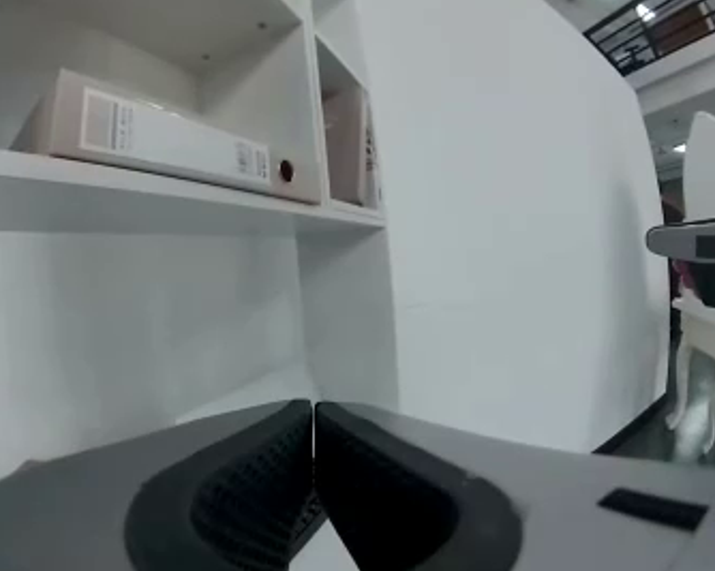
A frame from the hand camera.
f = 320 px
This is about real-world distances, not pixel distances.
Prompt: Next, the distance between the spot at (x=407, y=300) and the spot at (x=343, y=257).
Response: 7.3 in.

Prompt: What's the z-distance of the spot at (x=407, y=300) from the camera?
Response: 31.0 in.

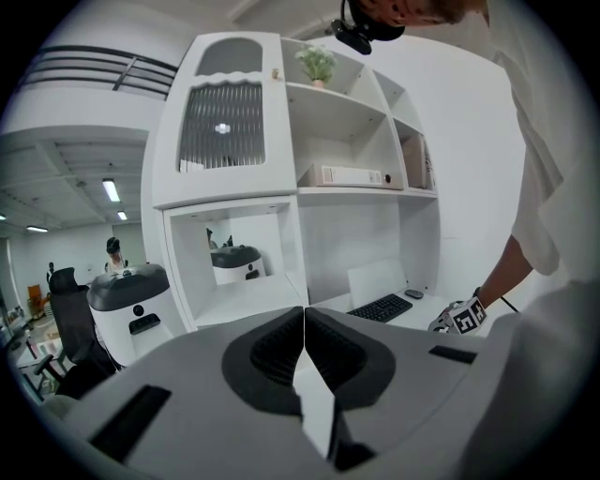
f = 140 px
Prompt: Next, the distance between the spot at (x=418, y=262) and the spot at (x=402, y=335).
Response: 33.1 in.

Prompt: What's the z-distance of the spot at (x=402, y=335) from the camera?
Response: 2.3 in.

